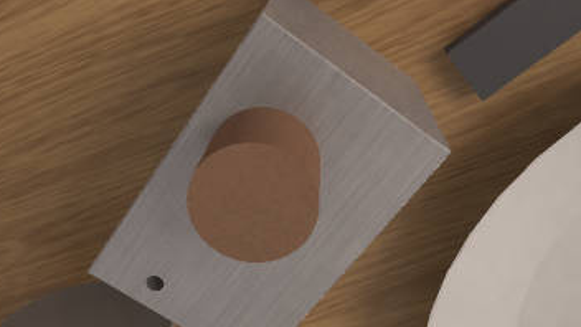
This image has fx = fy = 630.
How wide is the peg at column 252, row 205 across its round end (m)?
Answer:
0.03m
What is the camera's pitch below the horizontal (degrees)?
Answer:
68°
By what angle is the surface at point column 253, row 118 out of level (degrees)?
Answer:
90°
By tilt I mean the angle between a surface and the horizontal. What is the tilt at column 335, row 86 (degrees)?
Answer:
0°
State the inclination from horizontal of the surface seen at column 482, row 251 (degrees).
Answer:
35°
